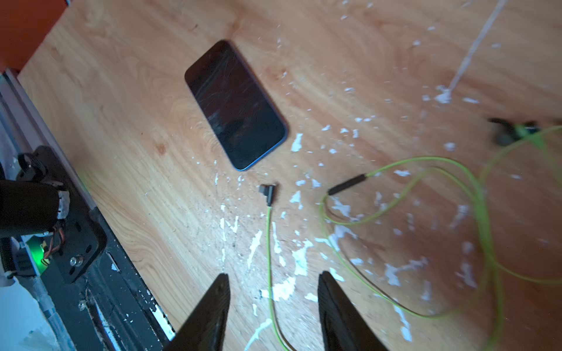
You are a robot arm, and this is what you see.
1. how far apart the phone seen at x=248, y=126 and the small dark plug seen at x=266, y=189
Use millimetres.
About 68 mm.
2. For a two-finger grasp, how wide is the phone (millimetres)?
About 71 mm.
3. Estimate depth: the small dark plug seen at x=266, y=189. Use millimetres.
About 202 mm.
4. Guess how far the phone is from the lens. Use millimetres.
About 217 mm.
